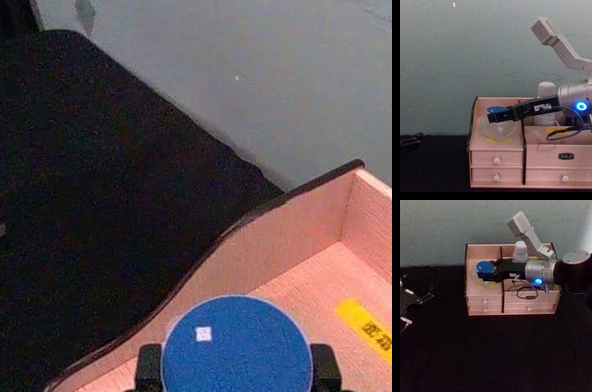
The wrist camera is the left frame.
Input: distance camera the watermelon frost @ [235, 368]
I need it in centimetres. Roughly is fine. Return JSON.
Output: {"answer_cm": 14}
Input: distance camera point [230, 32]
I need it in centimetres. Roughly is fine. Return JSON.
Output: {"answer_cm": 43}
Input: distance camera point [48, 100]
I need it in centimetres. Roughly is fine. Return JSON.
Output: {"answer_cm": 60}
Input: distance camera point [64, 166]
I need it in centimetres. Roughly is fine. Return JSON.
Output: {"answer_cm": 49}
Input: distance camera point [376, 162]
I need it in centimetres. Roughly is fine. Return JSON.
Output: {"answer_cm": 35}
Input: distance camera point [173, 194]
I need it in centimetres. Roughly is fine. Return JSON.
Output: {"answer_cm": 45}
